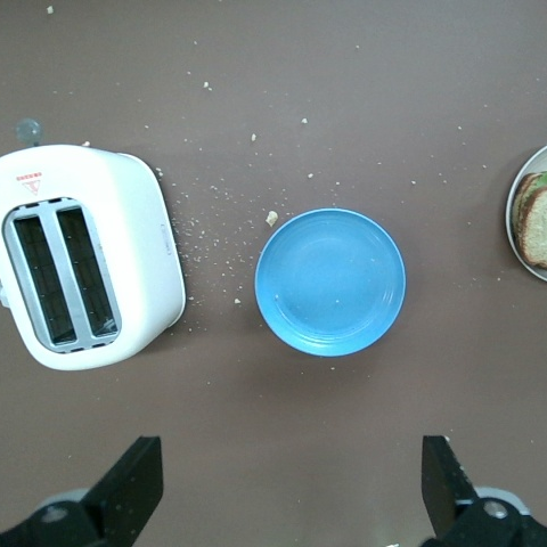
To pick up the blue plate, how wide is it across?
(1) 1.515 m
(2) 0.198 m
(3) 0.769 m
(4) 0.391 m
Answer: 2
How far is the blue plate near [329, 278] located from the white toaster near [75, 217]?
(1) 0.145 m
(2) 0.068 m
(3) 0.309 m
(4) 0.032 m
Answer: 3
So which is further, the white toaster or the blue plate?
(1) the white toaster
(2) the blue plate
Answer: 2
